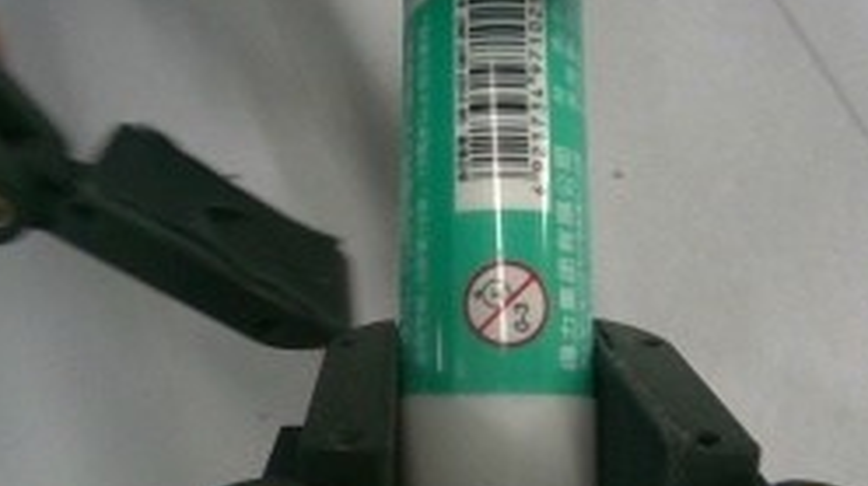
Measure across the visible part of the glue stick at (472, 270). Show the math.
Real size ≈ 1.9 cm
Endpoints: (404, 270), (586, 270)
Size in the image = 586 − 404 = 182 px
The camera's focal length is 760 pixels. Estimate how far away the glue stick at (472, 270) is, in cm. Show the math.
Distance = focal length × real size / size in the image = 760 × 1.9 / 182 = 7.9 cm
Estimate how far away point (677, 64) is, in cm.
14.6
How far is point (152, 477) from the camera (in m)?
0.15
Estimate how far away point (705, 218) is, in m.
0.14
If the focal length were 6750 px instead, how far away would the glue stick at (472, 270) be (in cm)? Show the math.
Distance = focal length × real size / size in the image = 6750 × 1.9 / 182 = 70.5 cm
